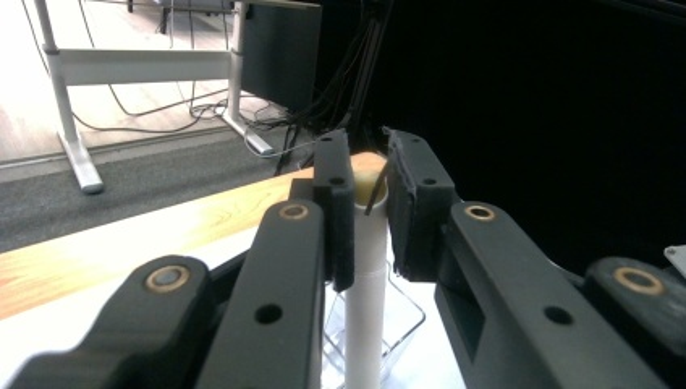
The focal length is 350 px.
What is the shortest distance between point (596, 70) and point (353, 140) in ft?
3.105

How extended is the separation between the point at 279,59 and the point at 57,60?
0.892 metres

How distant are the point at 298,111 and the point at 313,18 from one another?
47.9 centimetres

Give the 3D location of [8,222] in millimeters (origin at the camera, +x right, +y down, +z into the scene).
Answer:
(-1048, 89, 1095)

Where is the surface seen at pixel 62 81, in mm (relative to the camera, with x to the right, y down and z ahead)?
(-1055, -423, 1309)

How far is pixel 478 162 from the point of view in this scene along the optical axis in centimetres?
122.2

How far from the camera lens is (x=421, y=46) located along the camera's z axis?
1.262 meters

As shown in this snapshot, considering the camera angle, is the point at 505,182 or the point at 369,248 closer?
the point at 369,248

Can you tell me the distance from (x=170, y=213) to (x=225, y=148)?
1384 mm

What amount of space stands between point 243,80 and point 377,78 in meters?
0.867

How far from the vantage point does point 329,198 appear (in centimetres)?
8.8

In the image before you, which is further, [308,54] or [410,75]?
[308,54]

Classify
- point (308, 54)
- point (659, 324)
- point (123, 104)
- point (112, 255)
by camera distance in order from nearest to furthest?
point (659, 324)
point (112, 255)
point (308, 54)
point (123, 104)

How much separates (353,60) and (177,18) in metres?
1.967

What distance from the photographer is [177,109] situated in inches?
75.81

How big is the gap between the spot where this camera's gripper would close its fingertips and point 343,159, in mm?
10

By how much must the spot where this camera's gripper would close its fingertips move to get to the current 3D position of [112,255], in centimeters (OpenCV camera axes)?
(-25.0, 6.9, 26.4)

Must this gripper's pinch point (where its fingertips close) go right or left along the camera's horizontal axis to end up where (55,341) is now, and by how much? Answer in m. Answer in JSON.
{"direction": "left", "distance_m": 0.230}

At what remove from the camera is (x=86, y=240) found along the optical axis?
378 mm

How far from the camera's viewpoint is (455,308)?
0.081 meters

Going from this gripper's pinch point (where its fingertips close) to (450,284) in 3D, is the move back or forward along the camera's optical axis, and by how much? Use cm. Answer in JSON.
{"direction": "back", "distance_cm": 2.3}

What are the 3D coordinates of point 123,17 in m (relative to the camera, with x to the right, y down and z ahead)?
(-1.672, -1.353, 2.656)

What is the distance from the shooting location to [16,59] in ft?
6.304

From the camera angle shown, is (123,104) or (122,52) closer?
(122,52)

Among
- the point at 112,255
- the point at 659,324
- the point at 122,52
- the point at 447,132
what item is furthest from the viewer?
the point at 122,52

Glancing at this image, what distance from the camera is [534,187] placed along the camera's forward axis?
111.1 cm

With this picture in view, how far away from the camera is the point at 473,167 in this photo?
1236 millimetres
